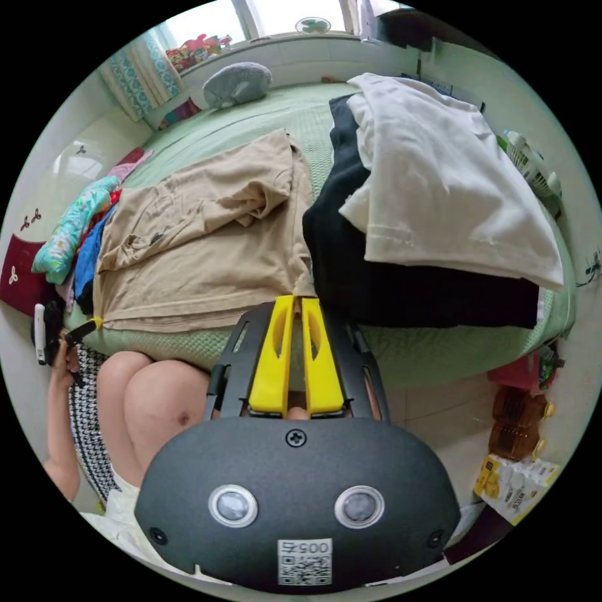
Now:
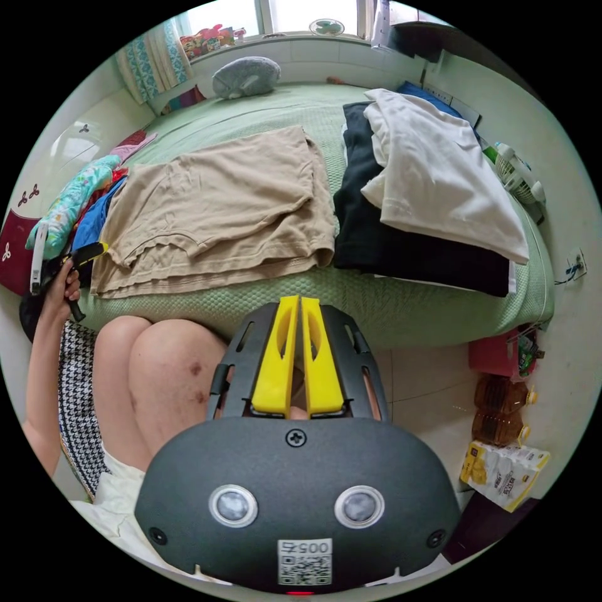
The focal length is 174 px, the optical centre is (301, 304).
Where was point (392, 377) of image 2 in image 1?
[405, 393]
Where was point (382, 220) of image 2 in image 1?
[367, 259]
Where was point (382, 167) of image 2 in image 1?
[368, 173]
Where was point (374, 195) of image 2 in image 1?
[356, 218]
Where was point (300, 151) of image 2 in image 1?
[282, 159]
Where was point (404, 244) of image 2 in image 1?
[403, 284]
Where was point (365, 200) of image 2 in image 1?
[348, 224]
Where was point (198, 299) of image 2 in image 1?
[182, 338]
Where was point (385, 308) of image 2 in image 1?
[382, 355]
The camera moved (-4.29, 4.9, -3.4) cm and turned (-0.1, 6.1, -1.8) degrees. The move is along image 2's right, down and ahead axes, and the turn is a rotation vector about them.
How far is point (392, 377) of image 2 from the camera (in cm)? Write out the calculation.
In image 1: (405, 393)
Lens distortion: too large to triangulate
Estimated depth ≈ 61.0 cm
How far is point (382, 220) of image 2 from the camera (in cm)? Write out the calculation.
In image 1: (367, 259)
Lens distortion: too large to triangulate
Estimated depth ≈ 13.6 cm
